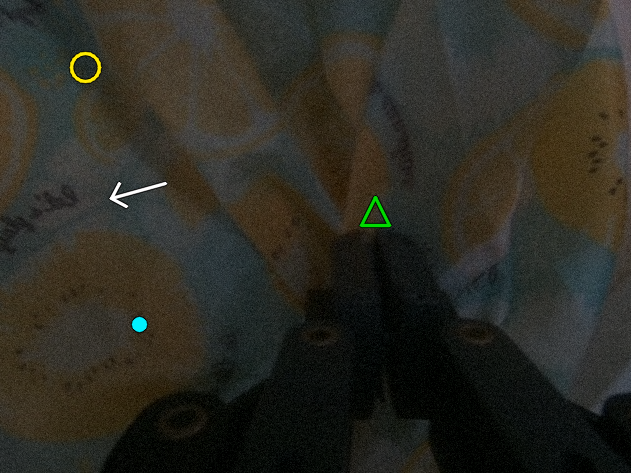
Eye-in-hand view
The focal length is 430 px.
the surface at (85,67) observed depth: 10.2 cm
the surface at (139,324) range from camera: 9.6 cm
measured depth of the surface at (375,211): 10.5 cm
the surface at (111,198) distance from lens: 9.9 cm
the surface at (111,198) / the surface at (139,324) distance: 2.9 cm
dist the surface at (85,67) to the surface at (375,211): 7.7 cm
